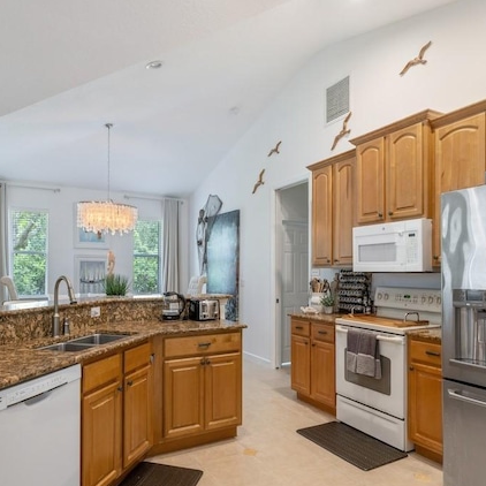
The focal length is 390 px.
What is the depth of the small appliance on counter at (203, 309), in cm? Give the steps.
Edges: (187, 309), (219, 309)
Physical size ≈ 27.4 cm
Size in pixels = 219 - 187 = 32 px
Depth = focal length × physical size / size in pixels = 390 × 27.4 / 32 = 333.9 cm
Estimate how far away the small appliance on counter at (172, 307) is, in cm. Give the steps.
Edges: (173, 291), (173, 320)
Physical size ≈ 25.0 cm
Size in pixels = 320 - 291 = 29 px
Depth = focal length × physical size / size in pixels = 390 × 25.0 / 29 = 336.2 cm
